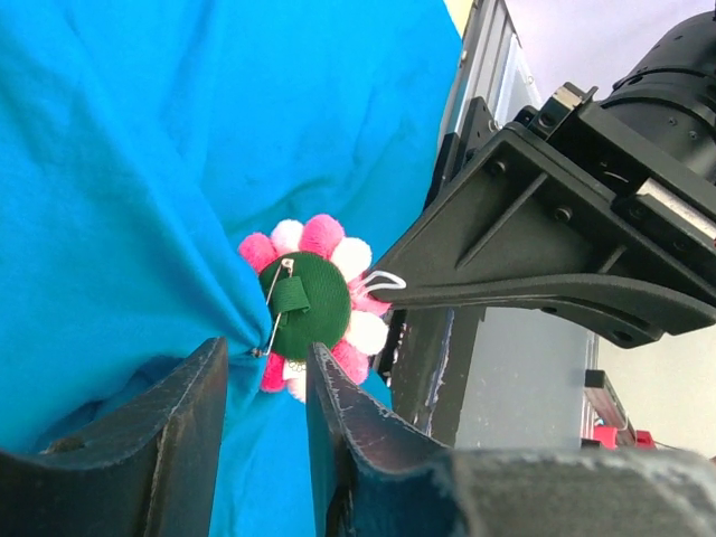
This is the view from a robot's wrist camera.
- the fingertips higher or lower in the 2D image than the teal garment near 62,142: lower
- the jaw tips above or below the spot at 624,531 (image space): above
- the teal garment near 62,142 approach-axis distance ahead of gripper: 8 cm
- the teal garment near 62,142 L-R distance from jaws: left 8 cm
